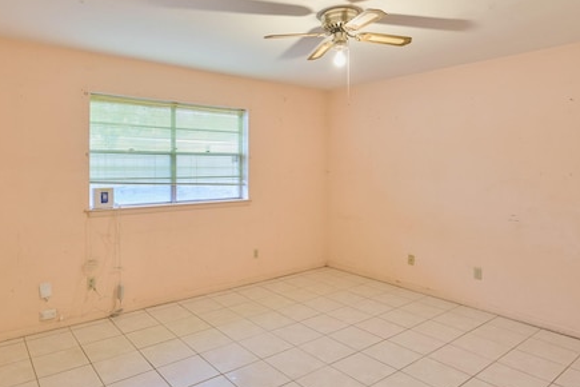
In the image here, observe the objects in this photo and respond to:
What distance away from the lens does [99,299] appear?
11.1 feet

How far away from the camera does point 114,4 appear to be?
2187mm

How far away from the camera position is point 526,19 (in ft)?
8.78

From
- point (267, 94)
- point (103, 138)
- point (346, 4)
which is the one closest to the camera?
point (346, 4)

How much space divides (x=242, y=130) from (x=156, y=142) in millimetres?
1059

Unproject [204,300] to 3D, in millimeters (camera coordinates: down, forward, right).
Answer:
(1067, 3943, -869)

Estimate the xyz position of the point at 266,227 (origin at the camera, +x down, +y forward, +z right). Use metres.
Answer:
(0.39, 4.65, -0.30)

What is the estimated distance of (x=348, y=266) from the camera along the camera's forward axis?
5128 millimetres

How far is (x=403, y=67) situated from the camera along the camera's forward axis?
3961 mm

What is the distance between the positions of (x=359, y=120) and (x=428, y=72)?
0.99 meters

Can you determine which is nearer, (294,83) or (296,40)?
(296,40)

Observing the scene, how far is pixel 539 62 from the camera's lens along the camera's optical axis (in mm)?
3461

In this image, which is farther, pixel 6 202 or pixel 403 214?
pixel 403 214

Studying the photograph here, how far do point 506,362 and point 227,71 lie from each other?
3386 millimetres

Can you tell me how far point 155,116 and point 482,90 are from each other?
3.12 meters

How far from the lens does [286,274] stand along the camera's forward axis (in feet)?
16.1

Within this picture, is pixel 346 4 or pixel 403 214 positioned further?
pixel 403 214

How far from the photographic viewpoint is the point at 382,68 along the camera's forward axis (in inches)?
158

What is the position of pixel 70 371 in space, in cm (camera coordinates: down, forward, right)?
(118, 255, -146)

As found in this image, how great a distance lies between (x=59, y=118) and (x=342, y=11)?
2389 millimetres

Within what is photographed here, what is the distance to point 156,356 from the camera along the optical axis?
9.20 feet

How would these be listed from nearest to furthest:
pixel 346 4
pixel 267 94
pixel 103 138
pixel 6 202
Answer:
pixel 346 4 < pixel 6 202 < pixel 103 138 < pixel 267 94

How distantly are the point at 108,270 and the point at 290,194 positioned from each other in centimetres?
229
